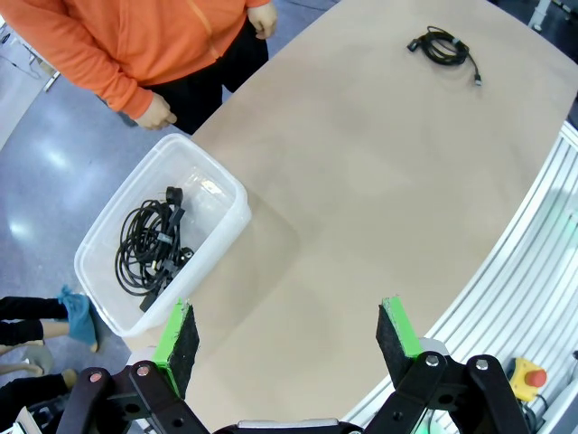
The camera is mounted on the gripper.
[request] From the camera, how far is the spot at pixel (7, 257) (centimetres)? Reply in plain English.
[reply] The distance from the camera to the spot at pixel (7, 257) is 192.4 centimeters.
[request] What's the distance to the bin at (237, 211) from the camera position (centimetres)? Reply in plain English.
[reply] The camera's distance to the bin at (237, 211) comes out to 48.5 centimeters.
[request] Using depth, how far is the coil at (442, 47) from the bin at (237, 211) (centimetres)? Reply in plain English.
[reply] Measured in 3D, the distance from the coil at (442, 47) to the bin at (237, 211) is 57.4 centimeters.
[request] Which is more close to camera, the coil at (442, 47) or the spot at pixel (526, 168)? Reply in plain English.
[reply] Measured from the camera, the closer of the coil at (442, 47) and the spot at pixel (526, 168) is the spot at pixel (526, 168).
